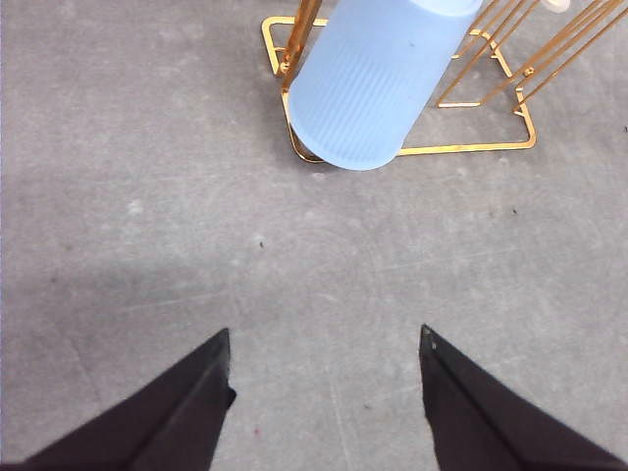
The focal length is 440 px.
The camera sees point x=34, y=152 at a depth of 27 cm.
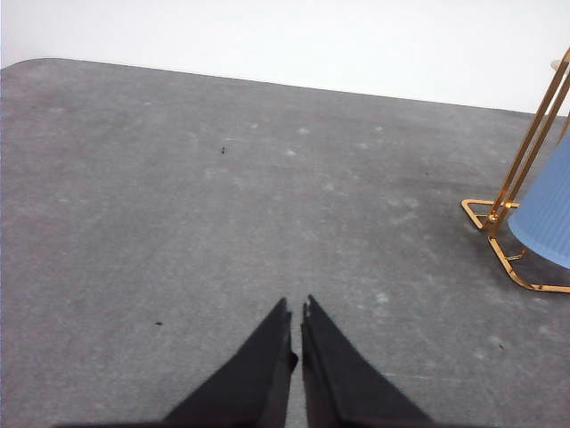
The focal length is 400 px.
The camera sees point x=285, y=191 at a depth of 40 cm.
